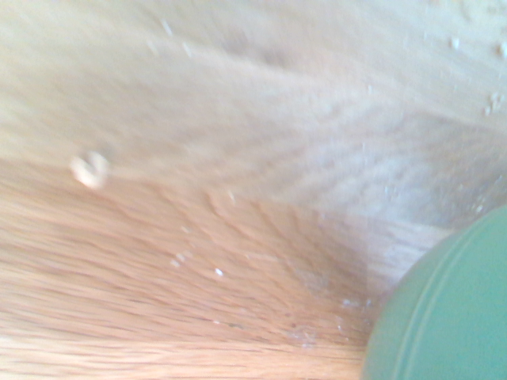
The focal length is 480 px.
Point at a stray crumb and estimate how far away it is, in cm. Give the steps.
Pixel: (90, 170)
Opposite edges: (81, 182), (99, 154)
Span in the image = √((99 - 81)² + (182 - 154)²) = 33 px
Physical span ≈ 1.0 cm
Distance from the camera = focal length × physical span / span in the image = 480 × 1.0 / 33 = 14.5 cm
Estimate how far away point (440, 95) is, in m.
0.21
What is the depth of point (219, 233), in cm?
16.2
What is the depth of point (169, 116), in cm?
15.8
